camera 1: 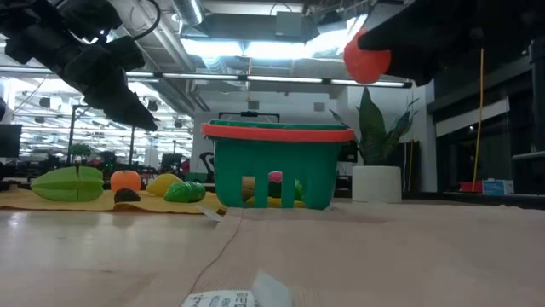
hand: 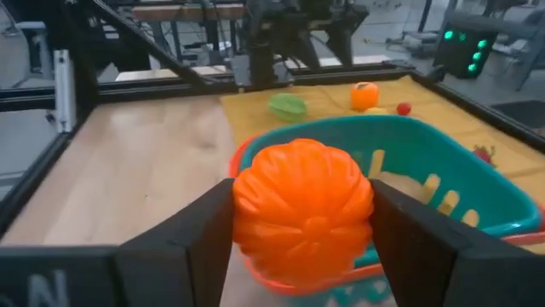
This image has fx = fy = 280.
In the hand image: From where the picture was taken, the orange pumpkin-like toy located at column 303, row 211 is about 8.4cm away.
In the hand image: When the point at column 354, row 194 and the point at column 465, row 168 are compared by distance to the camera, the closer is the point at column 354, row 194.
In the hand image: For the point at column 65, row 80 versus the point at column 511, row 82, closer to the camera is the point at column 65, row 80.
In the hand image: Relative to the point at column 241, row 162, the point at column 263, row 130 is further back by 21.7cm.
